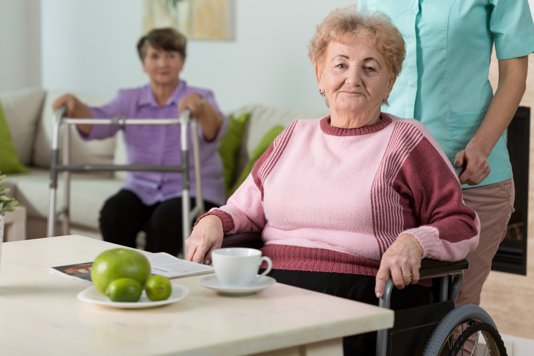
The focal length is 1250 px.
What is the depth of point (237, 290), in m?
2.389
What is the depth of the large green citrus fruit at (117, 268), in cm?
231.1
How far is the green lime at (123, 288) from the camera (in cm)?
228.3
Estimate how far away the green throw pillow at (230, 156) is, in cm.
598.4
